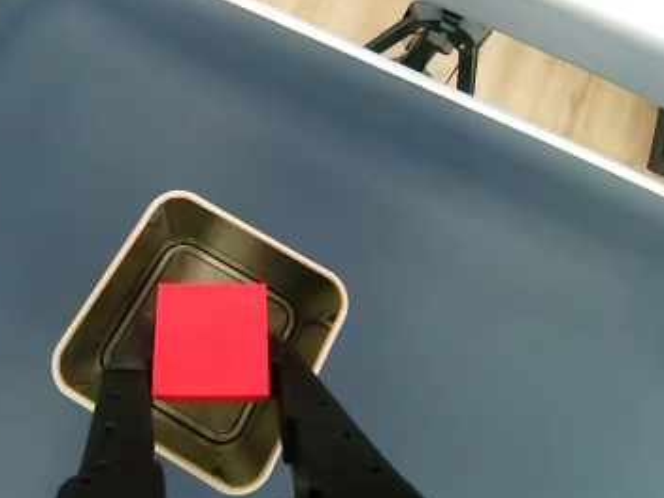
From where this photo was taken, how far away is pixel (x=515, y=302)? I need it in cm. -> 28.2 cm
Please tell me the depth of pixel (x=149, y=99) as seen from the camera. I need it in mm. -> 252 mm
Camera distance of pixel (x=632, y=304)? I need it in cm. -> 29.9 cm
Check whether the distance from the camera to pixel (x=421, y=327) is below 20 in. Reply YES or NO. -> YES
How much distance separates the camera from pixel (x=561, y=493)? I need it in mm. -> 260 mm
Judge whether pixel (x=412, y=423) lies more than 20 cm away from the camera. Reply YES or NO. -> YES
